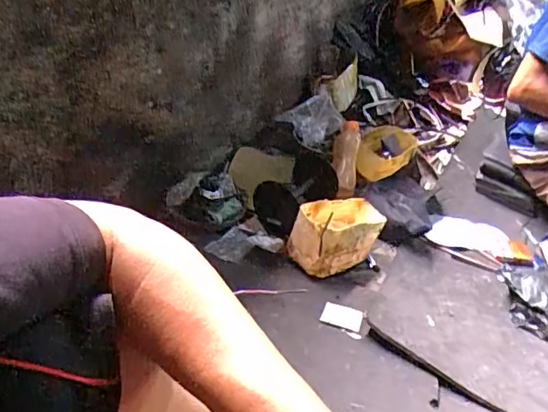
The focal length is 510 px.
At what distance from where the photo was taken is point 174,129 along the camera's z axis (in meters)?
1.111

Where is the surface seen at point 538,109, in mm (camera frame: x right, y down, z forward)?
(622, -226, 1194)

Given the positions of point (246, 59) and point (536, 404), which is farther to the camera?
point (246, 59)

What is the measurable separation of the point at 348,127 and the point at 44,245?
1.098 metres

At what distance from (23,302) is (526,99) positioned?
3.943ft

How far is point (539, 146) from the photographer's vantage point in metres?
1.257

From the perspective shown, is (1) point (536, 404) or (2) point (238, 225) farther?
(2) point (238, 225)

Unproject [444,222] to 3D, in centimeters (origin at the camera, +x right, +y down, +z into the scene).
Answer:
(42.1, 4.0, 125.5)

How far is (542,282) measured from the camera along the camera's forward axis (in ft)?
3.383

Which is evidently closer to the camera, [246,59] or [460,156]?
[246,59]

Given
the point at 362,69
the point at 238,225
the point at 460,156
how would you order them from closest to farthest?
the point at 238,225, the point at 460,156, the point at 362,69

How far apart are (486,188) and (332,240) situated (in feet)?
2.170

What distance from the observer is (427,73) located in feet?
5.837

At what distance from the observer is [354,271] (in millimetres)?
1095

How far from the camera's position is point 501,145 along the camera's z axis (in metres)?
1.360

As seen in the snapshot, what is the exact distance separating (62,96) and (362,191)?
72.6 cm

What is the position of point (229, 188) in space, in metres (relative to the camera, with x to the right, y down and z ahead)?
(-0.096, -0.036, 1.088)

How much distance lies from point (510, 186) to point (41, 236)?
1.300 m

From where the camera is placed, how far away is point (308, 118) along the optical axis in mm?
1347

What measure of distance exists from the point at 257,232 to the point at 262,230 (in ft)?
0.036

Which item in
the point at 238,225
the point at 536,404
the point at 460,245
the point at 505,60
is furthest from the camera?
the point at 505,60

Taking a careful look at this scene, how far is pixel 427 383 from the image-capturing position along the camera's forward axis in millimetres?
821

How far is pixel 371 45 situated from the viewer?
1.708 metres
